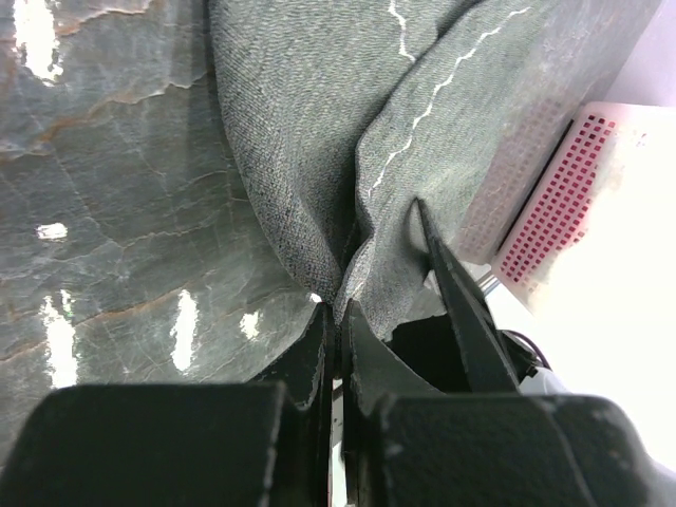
[INFO] estimated depth of pixel x=177, y=81: 0.114 meters.
[INFO] estimated depth of pixel x=381, y=205: 0.227 meters.
[INFO] estimated depth of pixel x=145, y=238: 0.133 meters.
[INFO] estimated depth of pixel x=556, y=80: 0.397 meters.
[INFO] estimated depth of pixel x=297, y=294: 0.232 meters.
